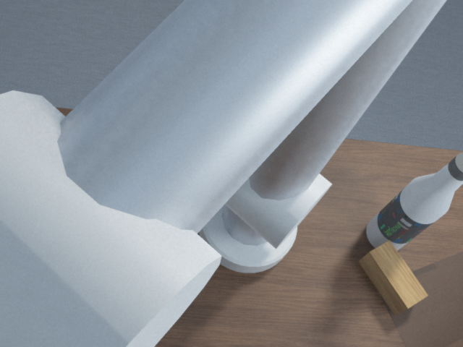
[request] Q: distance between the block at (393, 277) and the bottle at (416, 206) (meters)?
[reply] 0.119
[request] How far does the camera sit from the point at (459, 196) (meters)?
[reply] 0.974
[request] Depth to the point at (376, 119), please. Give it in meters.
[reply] 2.046
